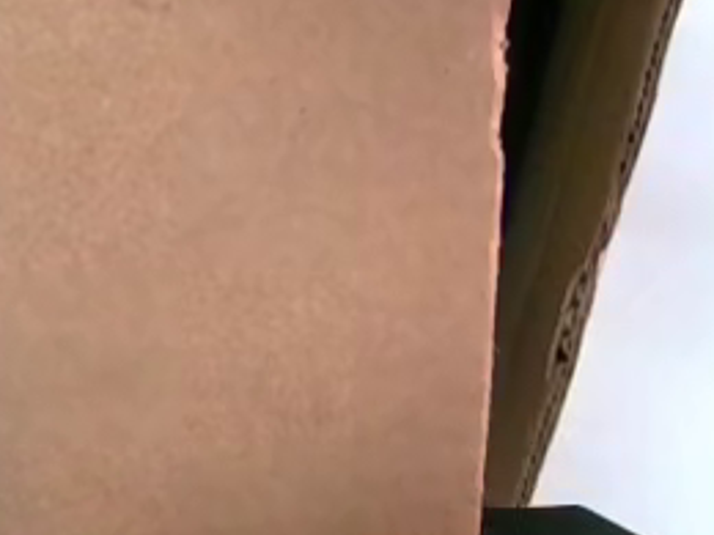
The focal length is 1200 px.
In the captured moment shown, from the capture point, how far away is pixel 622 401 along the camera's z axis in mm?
584

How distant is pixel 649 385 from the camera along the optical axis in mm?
582

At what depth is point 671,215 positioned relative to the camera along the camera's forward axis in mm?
566

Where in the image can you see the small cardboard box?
[218, 377]

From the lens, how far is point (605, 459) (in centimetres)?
59.0

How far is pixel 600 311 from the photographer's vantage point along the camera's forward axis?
578 millimetres

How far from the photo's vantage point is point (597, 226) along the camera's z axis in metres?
0.37

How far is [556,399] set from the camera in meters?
0.37
